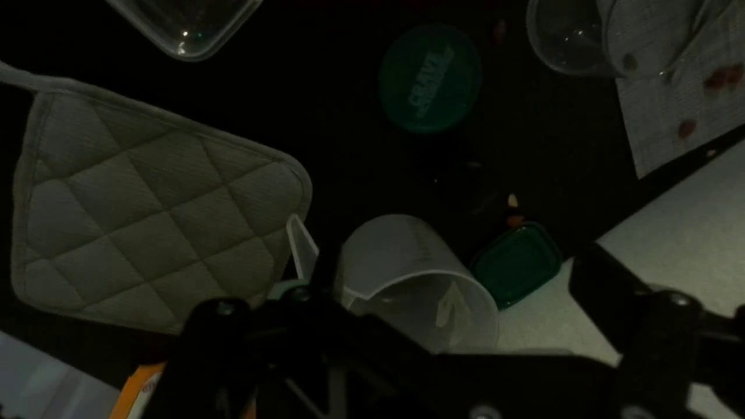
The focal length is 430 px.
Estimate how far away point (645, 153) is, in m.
0.42
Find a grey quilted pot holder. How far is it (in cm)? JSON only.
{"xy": [159, 199], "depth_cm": 34.4}
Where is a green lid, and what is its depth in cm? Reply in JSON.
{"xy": [430, 68], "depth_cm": 34.4}
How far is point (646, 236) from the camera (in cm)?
46.4
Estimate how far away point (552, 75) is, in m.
0.37
